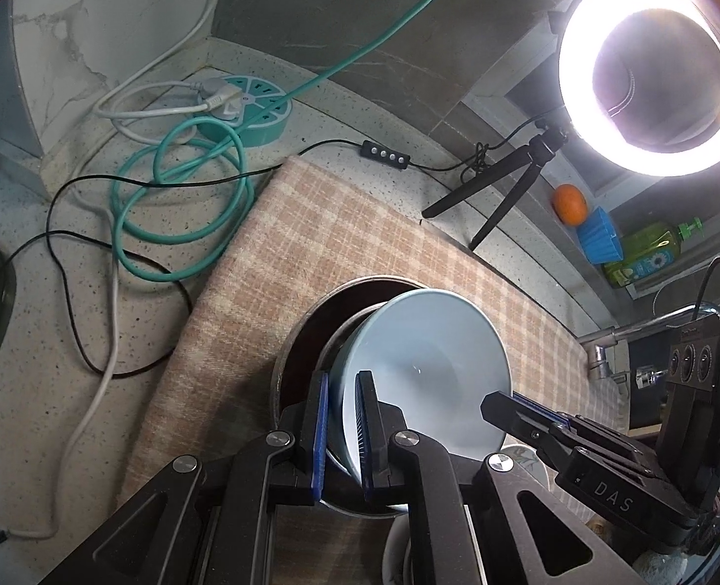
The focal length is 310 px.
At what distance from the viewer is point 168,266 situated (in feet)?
0.722

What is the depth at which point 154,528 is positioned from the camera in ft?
0.142

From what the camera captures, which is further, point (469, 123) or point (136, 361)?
point (469, 123)

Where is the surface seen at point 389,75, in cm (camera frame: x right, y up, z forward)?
(4.2, 27.9, 31.8)

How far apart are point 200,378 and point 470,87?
421mm

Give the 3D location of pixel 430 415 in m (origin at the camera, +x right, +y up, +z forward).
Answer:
(0.043, -0.073, 0.167)

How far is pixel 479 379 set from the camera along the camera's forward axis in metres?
0.172

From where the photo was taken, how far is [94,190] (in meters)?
0.199

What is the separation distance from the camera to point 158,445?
148 mm

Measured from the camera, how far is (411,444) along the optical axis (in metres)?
0.075

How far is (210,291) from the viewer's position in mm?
193

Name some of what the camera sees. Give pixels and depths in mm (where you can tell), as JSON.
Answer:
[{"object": "speckled counter", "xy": [51, 349]}, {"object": "coiled teal cable", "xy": [175, 210]}, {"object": "round teal power strip", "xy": [249, 111], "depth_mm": 281}, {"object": "larger dark red bowl", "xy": [309, 334], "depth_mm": 153}, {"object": "green bottle", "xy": [645, 255]}, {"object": "checked beige cloth", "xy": [328, 235], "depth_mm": 266}]

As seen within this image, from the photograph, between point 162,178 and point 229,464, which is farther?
point 162,178

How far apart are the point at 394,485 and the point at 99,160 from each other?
1.206 ft

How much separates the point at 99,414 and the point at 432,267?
0.341m

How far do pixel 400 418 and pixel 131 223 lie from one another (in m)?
0.270

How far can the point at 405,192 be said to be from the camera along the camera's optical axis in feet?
1.273

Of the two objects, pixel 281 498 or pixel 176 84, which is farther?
pixel 176 84
